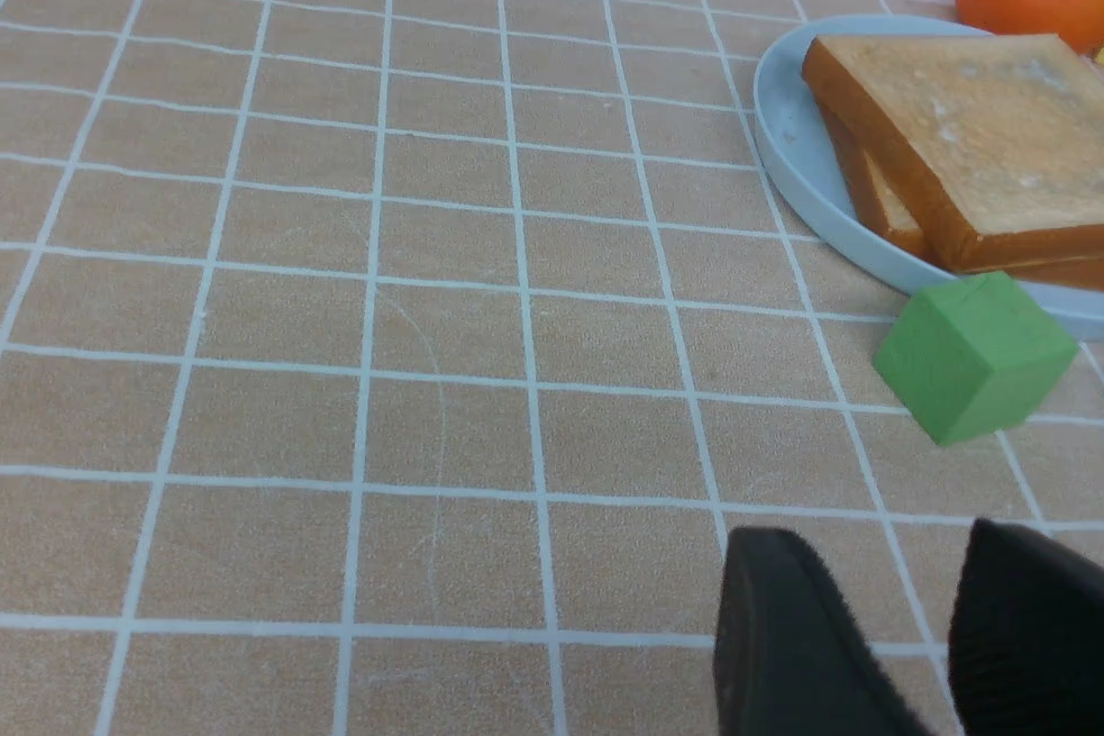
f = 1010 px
Operator: Verify: width of the green cube > 80 millimeters? (yes/no)
Robot: no
Operator: How far does the camera sit from the toast at <1038, 176>, in millimeters?
Robot: 343 millimeters
Operator: Estimate the distance from the camera to the green cube. Use millimeters.
Robot: 270 millimeters
